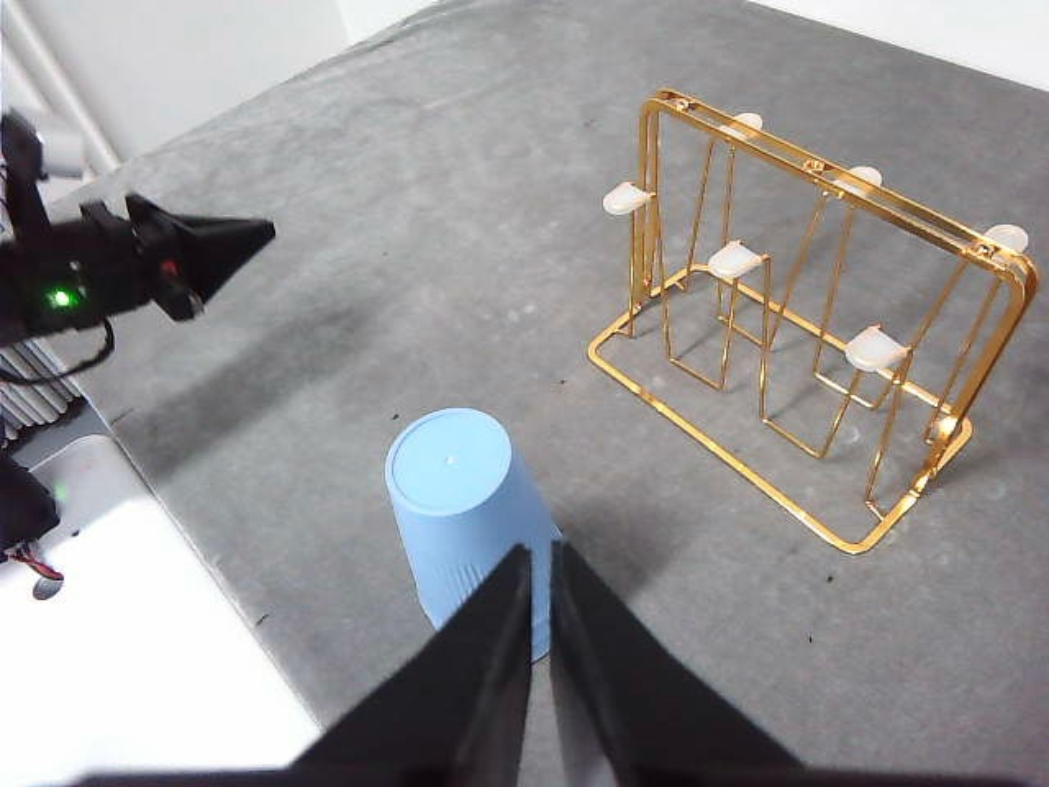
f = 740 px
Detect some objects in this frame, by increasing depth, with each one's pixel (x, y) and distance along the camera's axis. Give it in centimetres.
blue cup: [461, 494], 31.3 cm
gold wire cup rack: [779, 292], 55.8 cm

